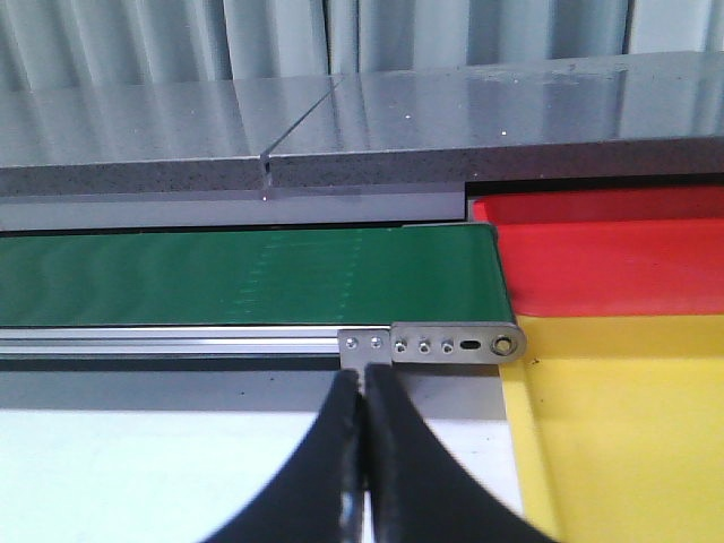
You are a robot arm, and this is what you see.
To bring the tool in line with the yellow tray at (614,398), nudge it right.
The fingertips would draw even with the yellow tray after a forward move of 21 centimeters.
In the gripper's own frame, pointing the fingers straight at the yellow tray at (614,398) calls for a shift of 16 centimeters right and 14 centimeters down.
